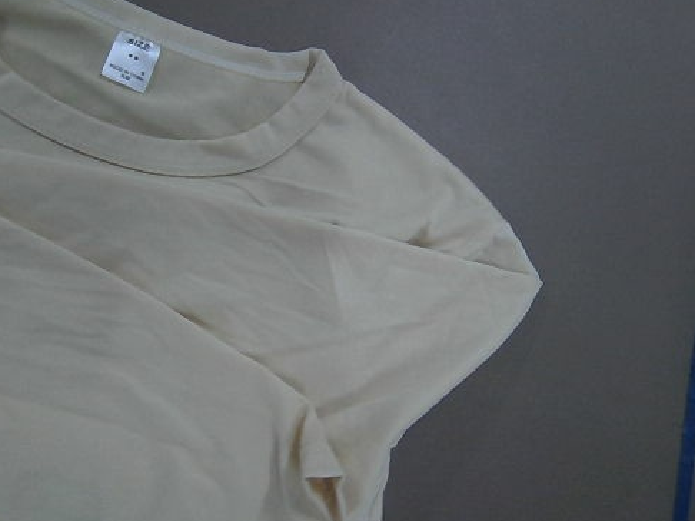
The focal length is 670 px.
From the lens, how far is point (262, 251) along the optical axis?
318mm

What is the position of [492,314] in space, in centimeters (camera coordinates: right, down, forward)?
(7.5, 2.8, 34.4)

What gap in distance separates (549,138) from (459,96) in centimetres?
5.8

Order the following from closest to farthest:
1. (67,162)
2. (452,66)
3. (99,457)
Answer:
(99,457), (67,162), (452,66)

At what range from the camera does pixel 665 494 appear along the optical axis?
0.351 m

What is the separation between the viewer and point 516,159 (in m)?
0.369

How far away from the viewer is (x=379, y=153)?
1.135ft

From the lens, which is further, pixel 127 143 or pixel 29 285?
pixel 127 143

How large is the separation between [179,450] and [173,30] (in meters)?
0.199

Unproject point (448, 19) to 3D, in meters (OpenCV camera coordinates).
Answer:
(0.056, -0.134, 0.376)

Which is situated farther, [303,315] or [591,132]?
[591,132]

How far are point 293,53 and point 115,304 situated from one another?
0.154 m

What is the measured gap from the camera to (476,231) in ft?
1.155

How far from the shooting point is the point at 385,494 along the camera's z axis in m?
0.310

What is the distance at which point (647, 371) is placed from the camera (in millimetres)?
364

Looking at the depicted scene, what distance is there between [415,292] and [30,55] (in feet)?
0.694

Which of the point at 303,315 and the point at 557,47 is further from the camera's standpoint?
the point at 557,47

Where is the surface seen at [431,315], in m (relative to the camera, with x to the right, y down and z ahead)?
(0.042, 0.028, 0.334)

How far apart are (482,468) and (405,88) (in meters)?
0.201

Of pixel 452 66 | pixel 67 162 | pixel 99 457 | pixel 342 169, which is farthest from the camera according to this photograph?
pixel 452 66

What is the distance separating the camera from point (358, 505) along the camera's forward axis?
0.998ft

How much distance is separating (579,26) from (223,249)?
0.834ft

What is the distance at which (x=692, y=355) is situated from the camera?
1.227 feet
